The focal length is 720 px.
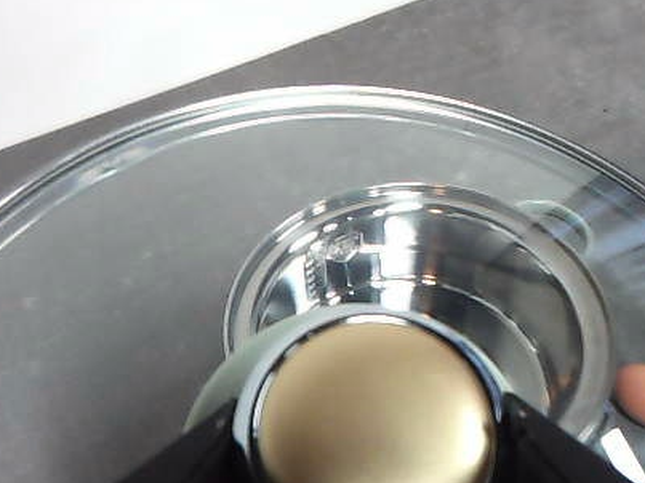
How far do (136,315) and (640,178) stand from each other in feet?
1.633

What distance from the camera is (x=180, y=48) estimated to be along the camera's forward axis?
823 millimetres

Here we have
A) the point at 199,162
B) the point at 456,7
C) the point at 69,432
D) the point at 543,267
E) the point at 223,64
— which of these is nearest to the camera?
the point at 543,267

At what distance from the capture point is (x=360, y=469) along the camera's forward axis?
100 mm

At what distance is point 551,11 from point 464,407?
0.910 meters

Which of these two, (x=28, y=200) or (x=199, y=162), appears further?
(x=199, y=162)

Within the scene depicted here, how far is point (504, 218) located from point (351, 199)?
0.354 ft

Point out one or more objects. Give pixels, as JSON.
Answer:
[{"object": "domed glass lid", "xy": [90, 290]}]

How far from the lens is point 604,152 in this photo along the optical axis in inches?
29.02

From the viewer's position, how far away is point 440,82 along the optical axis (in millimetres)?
831

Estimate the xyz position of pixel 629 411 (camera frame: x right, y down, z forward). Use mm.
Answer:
(227, 126, 521)

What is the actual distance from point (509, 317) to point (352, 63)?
44.0cm

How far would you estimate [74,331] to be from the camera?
62.7 cm

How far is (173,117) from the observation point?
11.30 inches

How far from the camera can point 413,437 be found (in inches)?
4.03

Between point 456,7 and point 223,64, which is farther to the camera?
point 456,7

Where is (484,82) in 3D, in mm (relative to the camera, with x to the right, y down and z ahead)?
(184, -182, 827)

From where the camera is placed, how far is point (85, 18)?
0.744 meters
